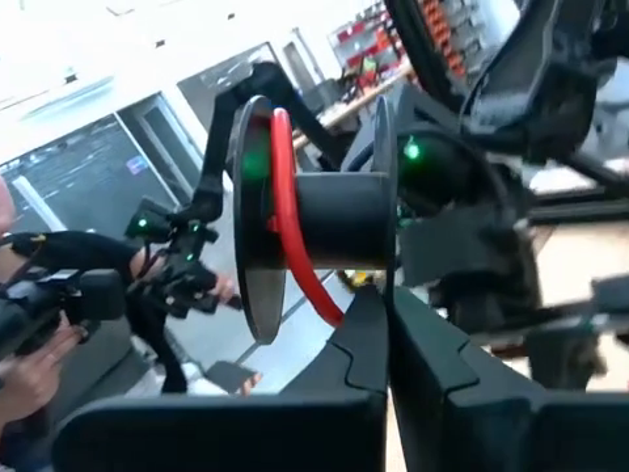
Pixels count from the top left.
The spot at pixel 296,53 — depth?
Roughly 16 feet.

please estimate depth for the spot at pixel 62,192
Roughly 14 feet.

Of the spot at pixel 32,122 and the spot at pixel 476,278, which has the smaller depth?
The spot at pixel 476,278.

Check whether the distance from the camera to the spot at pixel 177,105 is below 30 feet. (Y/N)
Y.

